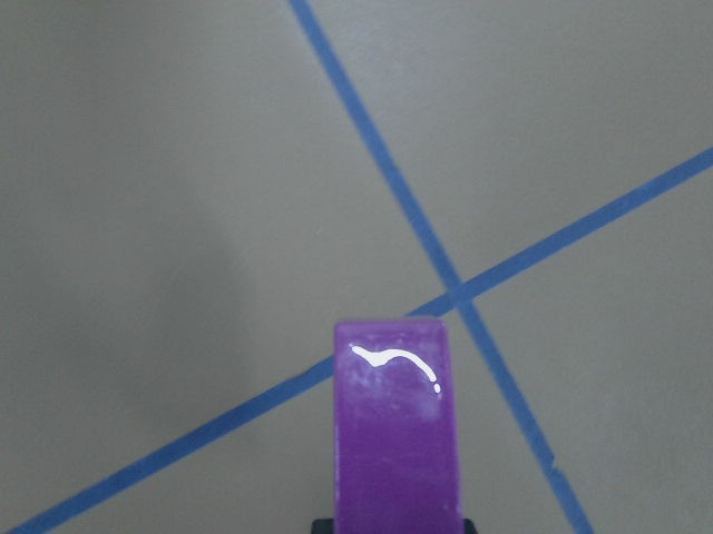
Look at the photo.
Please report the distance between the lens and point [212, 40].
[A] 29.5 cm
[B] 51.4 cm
[A]
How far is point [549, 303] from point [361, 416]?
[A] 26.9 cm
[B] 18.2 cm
[B]
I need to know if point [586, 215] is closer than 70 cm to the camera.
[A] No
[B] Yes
[B]
